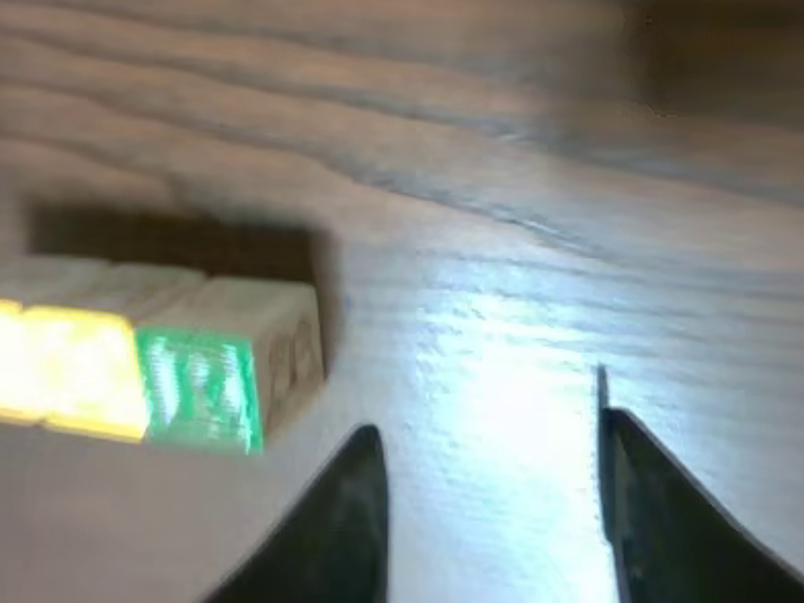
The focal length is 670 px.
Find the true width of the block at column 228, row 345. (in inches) about 1.6 in
